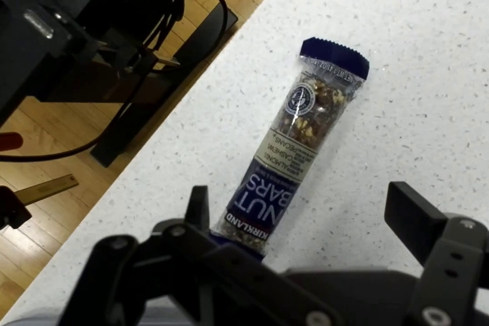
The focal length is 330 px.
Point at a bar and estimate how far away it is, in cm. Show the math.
Pixel: (287, 163)
Endpoints: (248, 245), (342, 45)
Size in pixels = √((342 − 248)² + (245 − 45)²) = 221 px
True size ≈ 14.0 cm
Depth = focal length × true size / size in pixels = 330 × 14.0 / 221 = 20.9 cm
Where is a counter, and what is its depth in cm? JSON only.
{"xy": [441, 113], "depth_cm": 22.1}
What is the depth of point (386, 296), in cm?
8.7
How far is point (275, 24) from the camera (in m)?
0.217
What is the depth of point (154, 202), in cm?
23.7
